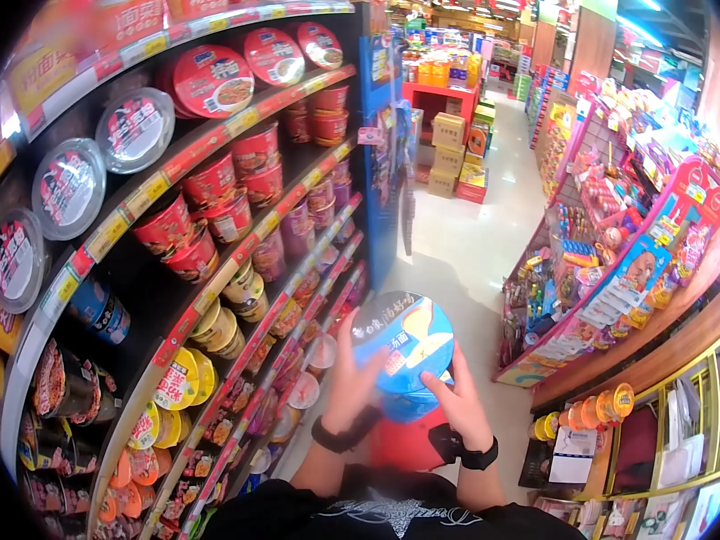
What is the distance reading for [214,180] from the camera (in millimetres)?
474

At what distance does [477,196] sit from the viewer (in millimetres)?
2299

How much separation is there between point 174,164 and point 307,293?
2.519ft

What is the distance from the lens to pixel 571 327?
2.408 ft

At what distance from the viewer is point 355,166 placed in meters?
1.012

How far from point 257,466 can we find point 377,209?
1.292 meters

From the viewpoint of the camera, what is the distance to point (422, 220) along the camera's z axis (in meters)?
2.146

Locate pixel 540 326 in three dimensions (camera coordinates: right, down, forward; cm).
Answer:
(77.9, 25.0, 99.7)

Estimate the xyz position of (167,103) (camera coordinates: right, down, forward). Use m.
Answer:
(-0.322, -0.268, 0.307)

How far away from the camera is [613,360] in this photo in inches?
27.83

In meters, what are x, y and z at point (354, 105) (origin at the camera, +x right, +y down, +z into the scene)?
(-0.025, -0.553, 0.811)

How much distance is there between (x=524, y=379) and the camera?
48.42 inches

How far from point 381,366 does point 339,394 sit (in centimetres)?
6.3

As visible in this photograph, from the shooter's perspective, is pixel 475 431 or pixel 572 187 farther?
pixel 572 187

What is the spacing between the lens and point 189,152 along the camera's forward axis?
0.383m

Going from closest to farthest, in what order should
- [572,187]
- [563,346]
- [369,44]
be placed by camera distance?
[369,44]
[563,346]
[572,187]

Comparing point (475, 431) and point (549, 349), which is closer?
point (475, 431)

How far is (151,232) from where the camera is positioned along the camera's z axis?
380mm

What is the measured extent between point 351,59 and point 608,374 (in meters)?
1.533

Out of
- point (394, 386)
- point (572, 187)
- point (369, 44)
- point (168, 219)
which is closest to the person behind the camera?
point (394, 386)

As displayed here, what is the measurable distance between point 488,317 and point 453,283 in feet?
1.201

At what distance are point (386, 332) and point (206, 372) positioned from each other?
0.494 m
